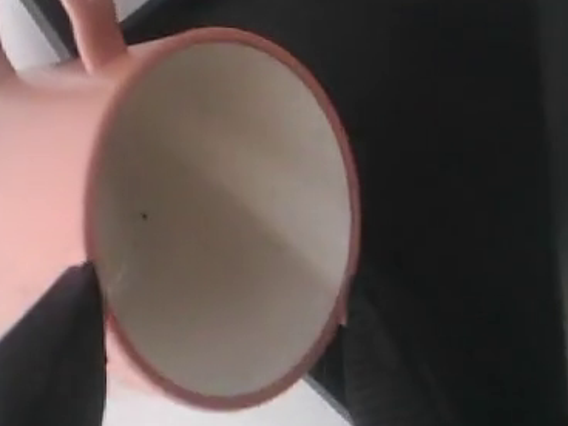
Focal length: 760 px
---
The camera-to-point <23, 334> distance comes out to 4 inches.
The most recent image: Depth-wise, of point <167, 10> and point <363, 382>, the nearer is point <363, 382>.
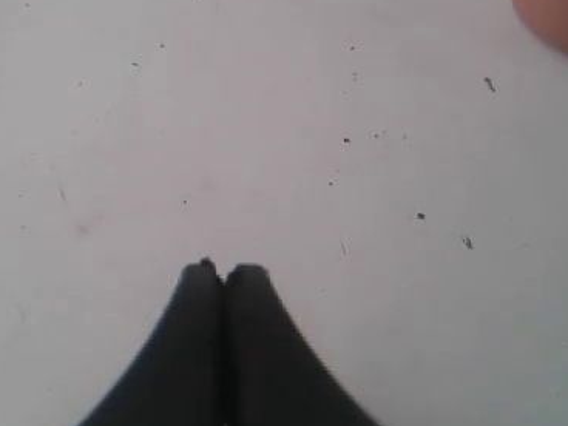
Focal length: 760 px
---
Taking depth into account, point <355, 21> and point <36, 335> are 7 inches apart.
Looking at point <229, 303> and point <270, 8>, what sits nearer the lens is point <229, 303>.
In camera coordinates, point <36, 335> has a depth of 9 inches.
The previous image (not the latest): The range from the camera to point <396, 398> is 4 inches.
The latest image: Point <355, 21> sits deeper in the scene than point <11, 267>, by 3 inches.
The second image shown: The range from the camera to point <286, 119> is 11 inches.
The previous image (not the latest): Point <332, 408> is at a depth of 15 inches.
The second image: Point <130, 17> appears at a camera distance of 12 inches.
